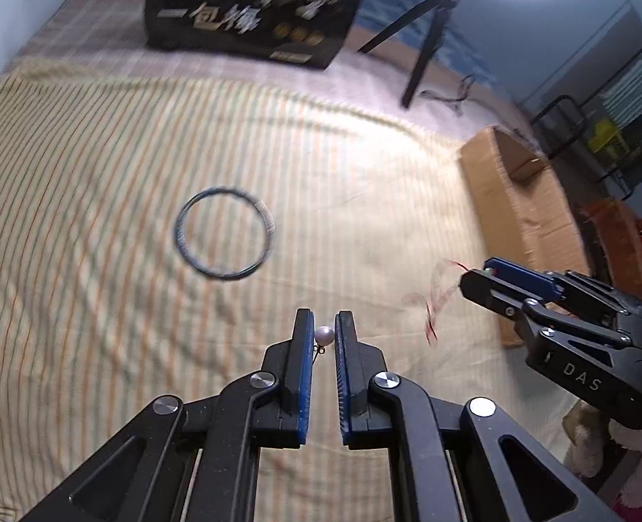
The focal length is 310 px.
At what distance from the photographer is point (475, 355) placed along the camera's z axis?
25.9 cm

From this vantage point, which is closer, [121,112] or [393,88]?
[121,112]

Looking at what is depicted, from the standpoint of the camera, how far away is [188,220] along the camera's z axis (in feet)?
0.674

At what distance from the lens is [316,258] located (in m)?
0.235

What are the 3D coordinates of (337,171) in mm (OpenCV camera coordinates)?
(15, -81, 276)

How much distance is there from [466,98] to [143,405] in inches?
24.95

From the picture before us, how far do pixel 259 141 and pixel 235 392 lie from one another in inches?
9.07

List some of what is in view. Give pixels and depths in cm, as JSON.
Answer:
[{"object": "checked sheet", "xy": [118, 17], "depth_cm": 24.8}]

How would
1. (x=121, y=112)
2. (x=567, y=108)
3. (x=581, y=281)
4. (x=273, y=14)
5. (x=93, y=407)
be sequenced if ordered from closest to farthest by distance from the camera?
(x=93, y=407)
(x=581, y=281)
(x=121, y=112)
(x=273, y=14)
(x=567, y=108)

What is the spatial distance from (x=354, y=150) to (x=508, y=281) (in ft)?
0.626

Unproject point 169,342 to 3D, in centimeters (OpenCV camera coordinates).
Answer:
(-9.4, 5.2, 17.3)

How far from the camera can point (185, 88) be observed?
24.2cm

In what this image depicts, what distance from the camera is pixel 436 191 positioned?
32.1 centimetres

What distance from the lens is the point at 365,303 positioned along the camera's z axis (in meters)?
0.236

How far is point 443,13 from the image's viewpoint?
279 millimetres

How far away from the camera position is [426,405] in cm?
6.7

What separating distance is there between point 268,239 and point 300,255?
0.085ft
